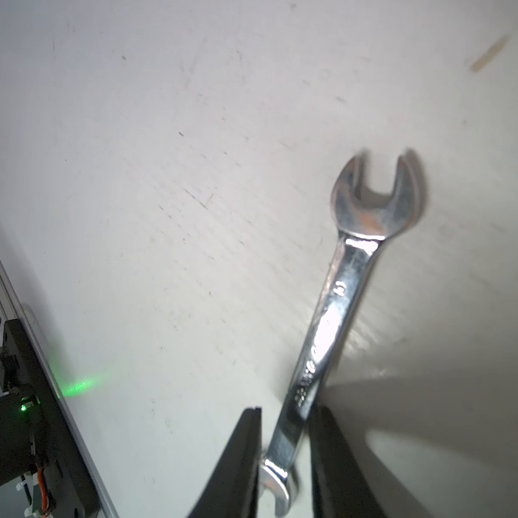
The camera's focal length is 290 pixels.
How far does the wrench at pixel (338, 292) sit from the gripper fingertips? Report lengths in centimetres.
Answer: about 4.6 cm
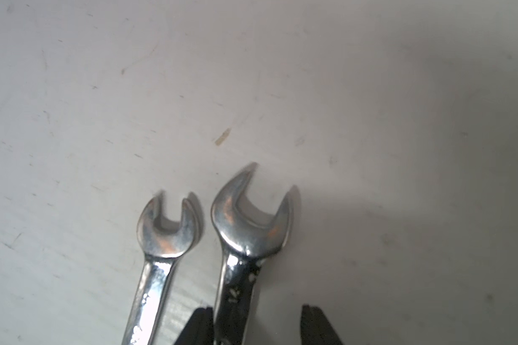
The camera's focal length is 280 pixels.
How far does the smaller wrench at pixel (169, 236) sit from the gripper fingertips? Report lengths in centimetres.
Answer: about 4.1 cm
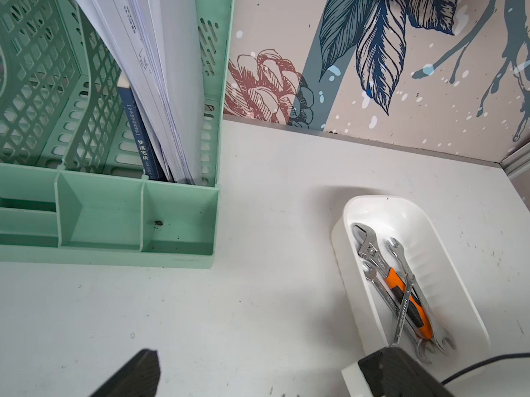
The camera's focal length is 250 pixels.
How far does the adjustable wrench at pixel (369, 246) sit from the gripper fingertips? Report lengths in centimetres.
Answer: about 36.2 cm
